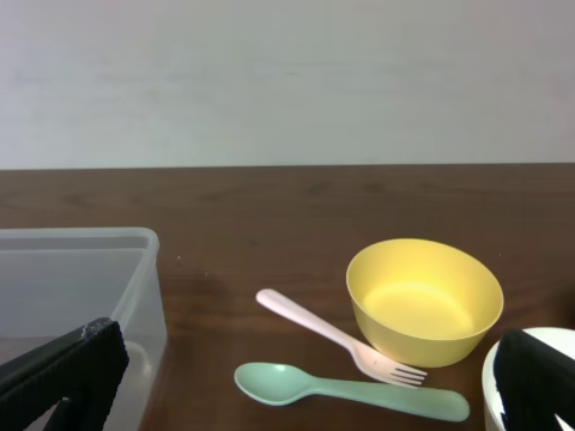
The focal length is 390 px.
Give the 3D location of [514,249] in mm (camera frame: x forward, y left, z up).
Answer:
(408, -246, -37)

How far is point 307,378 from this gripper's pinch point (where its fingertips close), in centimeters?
19.7

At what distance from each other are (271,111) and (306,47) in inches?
3.94

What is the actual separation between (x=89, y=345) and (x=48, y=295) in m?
0.266

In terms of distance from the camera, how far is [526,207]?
0.481 m

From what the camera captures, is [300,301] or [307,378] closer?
[307,378]

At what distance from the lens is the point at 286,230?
0.459 m

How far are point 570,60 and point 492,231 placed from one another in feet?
0.934

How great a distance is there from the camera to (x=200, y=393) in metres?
0.280

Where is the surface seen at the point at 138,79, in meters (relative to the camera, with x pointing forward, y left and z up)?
(0.545, 0.206, 0.188)

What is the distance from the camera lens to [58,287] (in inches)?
11.92

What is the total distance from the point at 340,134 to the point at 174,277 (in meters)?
0.321

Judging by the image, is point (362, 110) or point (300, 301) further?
point (362, 110)

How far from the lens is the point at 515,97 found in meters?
0.537

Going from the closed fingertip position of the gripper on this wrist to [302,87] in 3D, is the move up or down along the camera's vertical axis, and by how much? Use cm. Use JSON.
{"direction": "up", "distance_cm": 21.3}

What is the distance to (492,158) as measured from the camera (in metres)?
0.587

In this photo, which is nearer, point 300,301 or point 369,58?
point 300,301

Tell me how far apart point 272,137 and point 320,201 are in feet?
0.443

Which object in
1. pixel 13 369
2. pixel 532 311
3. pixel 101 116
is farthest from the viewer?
pixel 101 116

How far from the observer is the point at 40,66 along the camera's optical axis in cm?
54.3

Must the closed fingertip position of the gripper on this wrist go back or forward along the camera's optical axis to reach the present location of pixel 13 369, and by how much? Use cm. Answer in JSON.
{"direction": "back", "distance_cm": 2.7}

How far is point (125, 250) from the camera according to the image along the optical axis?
0.283m

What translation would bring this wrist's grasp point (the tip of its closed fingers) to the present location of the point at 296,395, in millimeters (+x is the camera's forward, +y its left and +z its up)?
(168, -2, -87)

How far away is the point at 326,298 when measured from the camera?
1.173ft

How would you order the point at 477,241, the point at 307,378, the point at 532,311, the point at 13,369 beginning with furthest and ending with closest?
the point at 477,241 → the point at 532,311 → the point at 307,378 → the point at 13,369

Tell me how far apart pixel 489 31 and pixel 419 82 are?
4.13 inches

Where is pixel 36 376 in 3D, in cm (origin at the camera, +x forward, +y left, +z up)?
(6.9, 4.4, -2.8)
